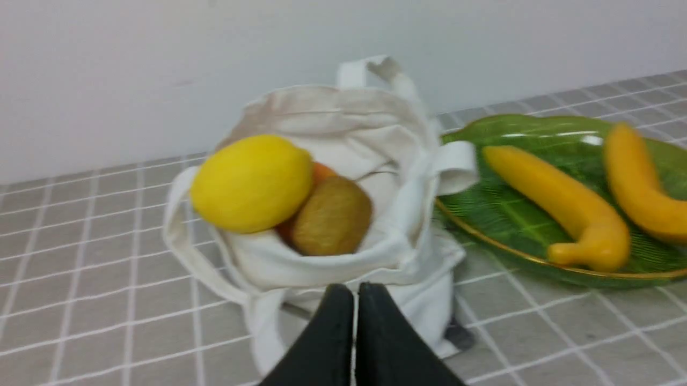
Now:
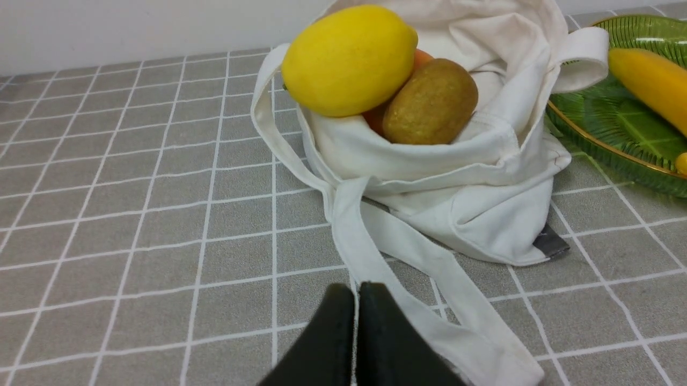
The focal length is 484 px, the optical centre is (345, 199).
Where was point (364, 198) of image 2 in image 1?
[284, 307]
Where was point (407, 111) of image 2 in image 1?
[312, 226]
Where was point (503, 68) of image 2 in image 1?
[397, 169]
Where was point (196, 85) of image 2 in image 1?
[110, 199]
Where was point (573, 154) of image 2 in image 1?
[467, 245]
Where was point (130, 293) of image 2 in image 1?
out of view
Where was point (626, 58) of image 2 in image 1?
[497, 155]
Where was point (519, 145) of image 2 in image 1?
[414, 249]
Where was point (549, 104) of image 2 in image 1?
[438, 204]
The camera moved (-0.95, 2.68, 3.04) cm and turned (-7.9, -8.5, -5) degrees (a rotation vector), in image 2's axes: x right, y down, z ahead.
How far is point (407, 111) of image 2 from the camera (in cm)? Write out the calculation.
Match in image 1: (312, 226)
Lens distortion: small
Corrected for the turn = (312, 226) rotated by (7.9, 8.5, 5) degrees = (385, 159)
Shift in y = 159 - 111 = 48 px
Pixels from centre = 159 - 199 = -40 px
Depth = (focal length * move down - pixels from centre * move ahead) / shift = (484 * 2.68 - (-40) * 3.04) / 48 = (1297.12 - (-121.6)) / 48 = 1418.72 / 48 = 29.6 cm
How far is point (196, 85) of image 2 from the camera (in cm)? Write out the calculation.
Match in image 1: (110, 199)
Lens distortion: small
Corrected for the turn = (110, 199) rotated by (7.9, 8.5, 5) degrees = (195, 117)
Shift in y = 117 - 85 = 32 px
Pixels from centre = 117 - 199 = -82 px
Depth = (focal length * move down - pixels from centre * move ahead) / shift = (484 * 2.68 - (-82) * 3.04) / 32 = (1297.12 - (-249.28)) / 32 = 1546.4 / 32 = 48.3 cm
